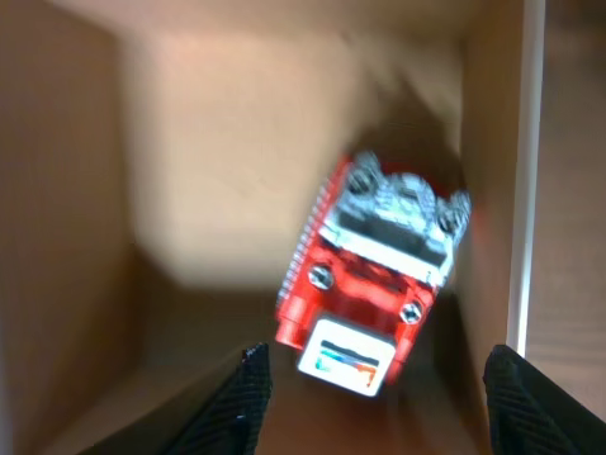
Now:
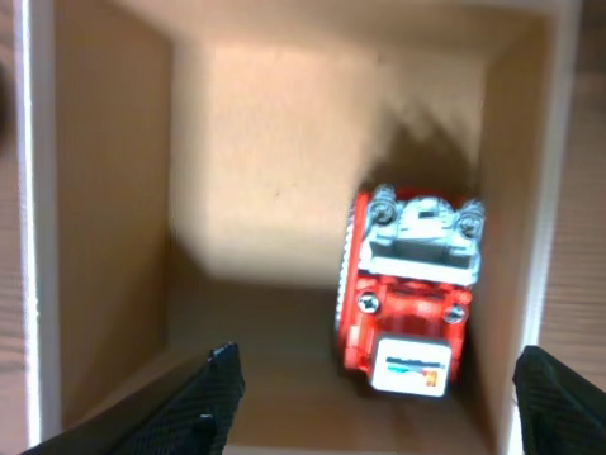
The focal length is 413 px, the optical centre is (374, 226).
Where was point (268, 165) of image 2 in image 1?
[234, 163]
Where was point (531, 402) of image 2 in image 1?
on the gripper
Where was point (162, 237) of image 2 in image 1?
[126, 250]
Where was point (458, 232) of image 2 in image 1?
[438, 224]
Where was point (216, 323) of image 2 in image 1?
[196, 336]
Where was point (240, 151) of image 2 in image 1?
[203, 151]
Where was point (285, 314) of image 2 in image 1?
[268, 322]
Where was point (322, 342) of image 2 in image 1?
hidden
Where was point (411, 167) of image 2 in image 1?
[388, 153]
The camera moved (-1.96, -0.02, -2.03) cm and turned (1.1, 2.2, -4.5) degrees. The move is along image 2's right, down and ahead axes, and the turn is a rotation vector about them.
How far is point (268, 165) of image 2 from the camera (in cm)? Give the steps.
Same point in image 1: (234, 163)
Lens distortion: small
Without the rotation = (234, 163) rotated by (-1.1, -2.2, 4.5) degrees = (222, 159)
Shift in x = 222 − 268 = -46 px
Pixels from centre = 222 − 374 = -152 px
Depth = (focal length × move right − pixels from centre × move ahead) ÷ shift = (413 × (-1.96) − (-152) × (-2.03)) ÷ (-46) = (-809.48 − 308.56) ÷ (-46) = -1118.04 ÷ (-46) = 24.3 cm
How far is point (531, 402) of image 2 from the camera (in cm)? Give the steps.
Same point in image 1: it moves with the camera, so can't triangulate
Estimated depth ≈ 8.9 cm
